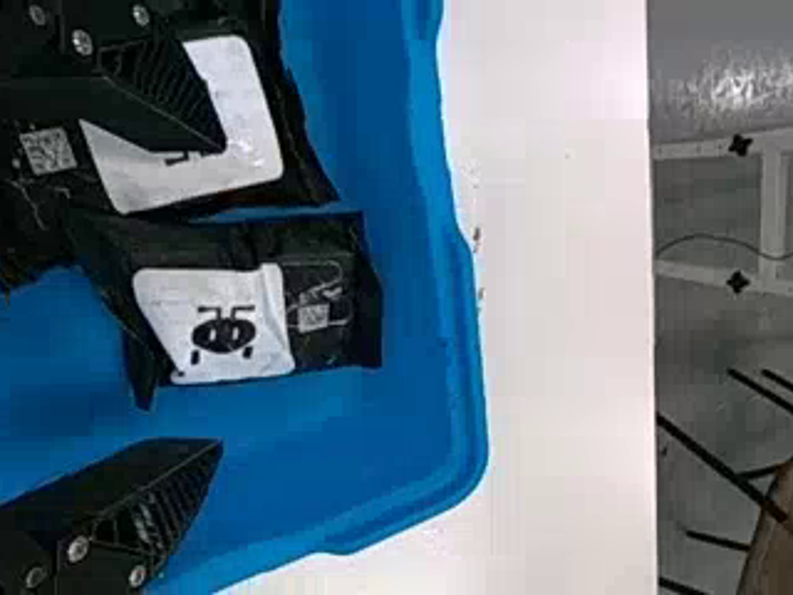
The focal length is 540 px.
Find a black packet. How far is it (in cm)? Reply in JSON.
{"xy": [244, 301], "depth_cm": 21.4}
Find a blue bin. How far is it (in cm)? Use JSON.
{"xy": [355, 442], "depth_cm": 27.5}
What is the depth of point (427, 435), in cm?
25.7
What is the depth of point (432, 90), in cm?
21.0
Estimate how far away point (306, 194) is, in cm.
23.7
